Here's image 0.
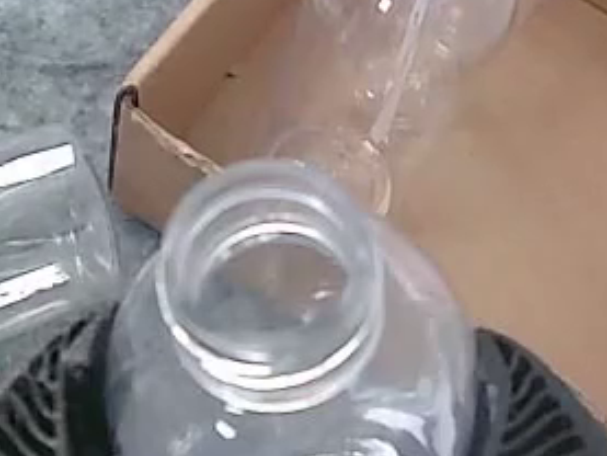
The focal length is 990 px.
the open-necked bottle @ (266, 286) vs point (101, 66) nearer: The open-necked bottle @ (266, 286)
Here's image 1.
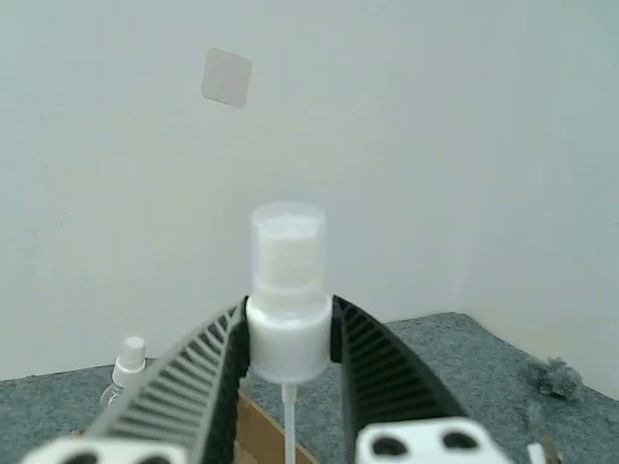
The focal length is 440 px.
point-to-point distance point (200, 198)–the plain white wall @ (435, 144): 15.6 in
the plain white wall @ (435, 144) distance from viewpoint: 28.0 in
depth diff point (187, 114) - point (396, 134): -6.6 in
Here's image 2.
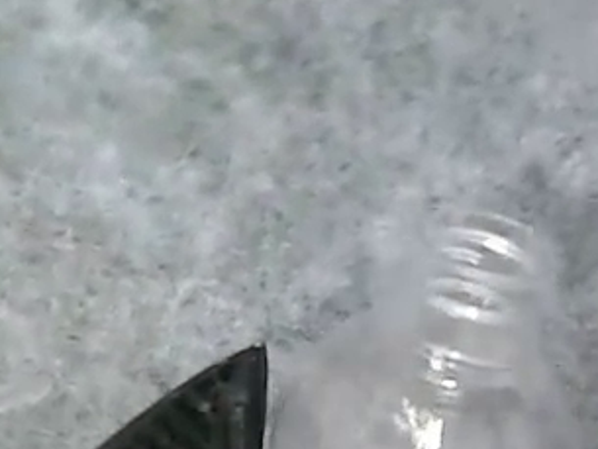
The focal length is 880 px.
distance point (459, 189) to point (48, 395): 2.9 in
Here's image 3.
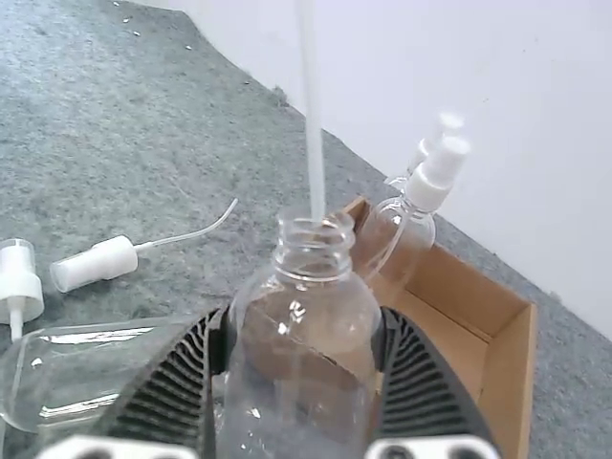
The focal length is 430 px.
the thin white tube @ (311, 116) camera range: 21.4 in
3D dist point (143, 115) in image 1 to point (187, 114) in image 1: 1.8 in
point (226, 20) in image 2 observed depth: 4.7 in
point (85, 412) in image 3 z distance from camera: 7.7 in
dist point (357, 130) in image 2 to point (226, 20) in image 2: 0.9 in
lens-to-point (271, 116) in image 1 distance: 21.5 in
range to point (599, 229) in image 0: 11.5 in
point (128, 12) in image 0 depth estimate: 11.3 in
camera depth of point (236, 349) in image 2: 5.5 in
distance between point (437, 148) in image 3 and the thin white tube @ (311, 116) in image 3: 13.6 in
